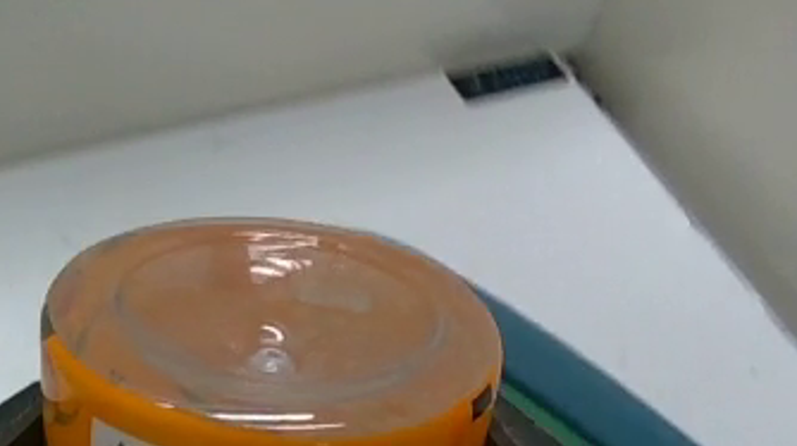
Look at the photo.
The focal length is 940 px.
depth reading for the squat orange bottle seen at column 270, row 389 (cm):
11.0
